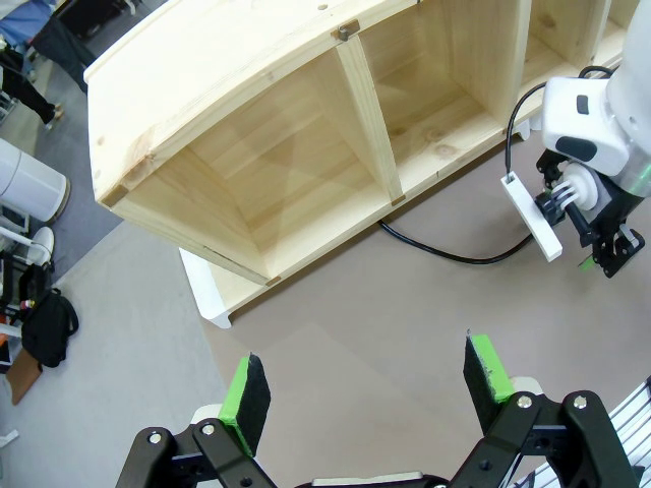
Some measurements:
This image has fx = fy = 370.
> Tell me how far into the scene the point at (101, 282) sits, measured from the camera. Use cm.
Roughly 181.6 centimetres
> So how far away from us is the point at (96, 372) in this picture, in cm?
Roughly 168.1 centimetres
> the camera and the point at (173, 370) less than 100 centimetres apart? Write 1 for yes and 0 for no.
0
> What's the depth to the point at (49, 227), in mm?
Roughly 2056 millimetres
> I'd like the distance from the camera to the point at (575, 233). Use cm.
Roughly 42.8 centimetres
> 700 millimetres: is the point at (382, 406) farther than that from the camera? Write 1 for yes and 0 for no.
0
